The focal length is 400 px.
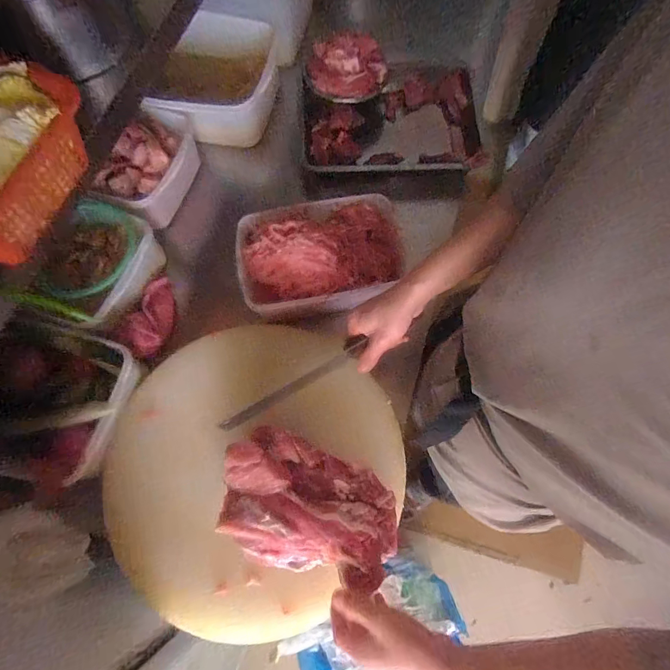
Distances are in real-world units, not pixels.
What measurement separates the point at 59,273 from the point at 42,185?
235 millimetres

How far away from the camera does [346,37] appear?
0.740 meters

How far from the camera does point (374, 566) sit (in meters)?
0.462

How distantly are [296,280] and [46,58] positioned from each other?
1.416 ft

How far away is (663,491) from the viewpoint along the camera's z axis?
232 mm

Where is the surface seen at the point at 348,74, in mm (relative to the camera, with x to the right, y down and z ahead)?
(25, -482, 751)

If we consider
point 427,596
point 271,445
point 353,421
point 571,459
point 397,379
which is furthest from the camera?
point 427,596

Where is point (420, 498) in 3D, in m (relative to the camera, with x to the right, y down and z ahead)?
(0.262, 0.504, 1.210)

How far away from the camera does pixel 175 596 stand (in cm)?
51.0

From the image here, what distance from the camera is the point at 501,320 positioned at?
1.232 ft

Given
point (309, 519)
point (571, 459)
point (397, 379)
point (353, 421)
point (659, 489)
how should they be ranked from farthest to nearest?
point (397, 379) > point (353, 421) > point (309, 519) > point (571, 459) > point (659, 489)

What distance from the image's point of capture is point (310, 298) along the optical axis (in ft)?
2.000

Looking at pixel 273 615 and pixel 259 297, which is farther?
pixel 259 297

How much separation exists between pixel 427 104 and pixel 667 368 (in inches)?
31.24

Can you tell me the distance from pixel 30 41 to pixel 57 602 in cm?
72.5

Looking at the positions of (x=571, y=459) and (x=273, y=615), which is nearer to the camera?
(x=571, y=459)

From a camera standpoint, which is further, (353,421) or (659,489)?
(353,421)

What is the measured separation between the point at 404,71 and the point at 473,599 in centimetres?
149.4

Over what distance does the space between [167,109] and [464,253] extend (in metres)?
0.585

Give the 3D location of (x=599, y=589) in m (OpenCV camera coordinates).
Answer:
(0.840, 0.808, 1.236)

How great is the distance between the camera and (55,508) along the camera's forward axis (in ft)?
1.824

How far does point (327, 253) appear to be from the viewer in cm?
59.2

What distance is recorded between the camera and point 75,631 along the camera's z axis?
0.530 meters
